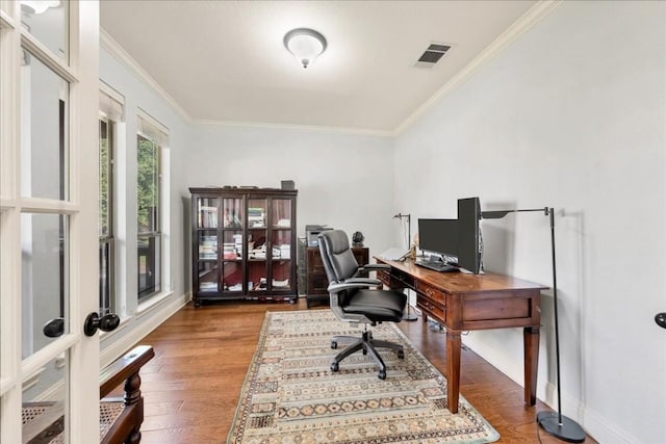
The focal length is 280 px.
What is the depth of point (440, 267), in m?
2.32
